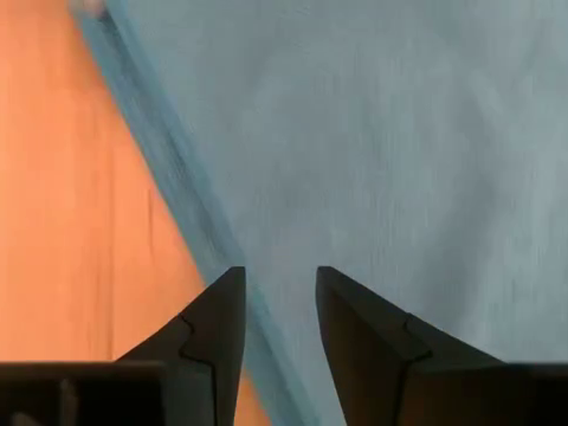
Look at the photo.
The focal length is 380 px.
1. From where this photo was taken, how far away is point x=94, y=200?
about 144 millimetres
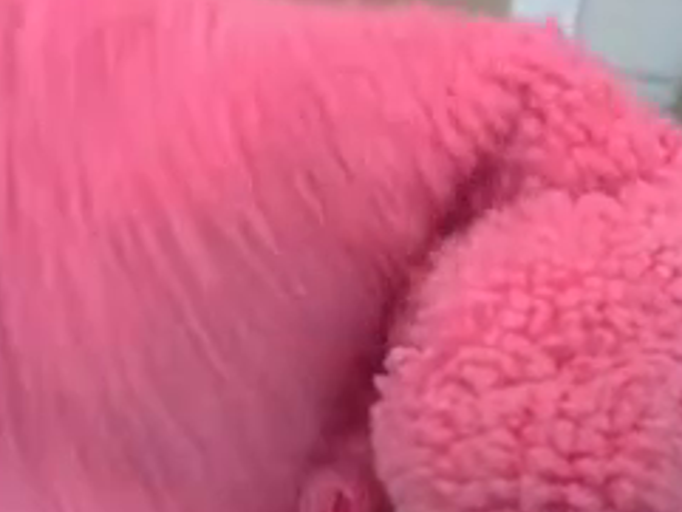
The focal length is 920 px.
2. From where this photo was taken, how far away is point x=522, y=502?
about 73 millimetres
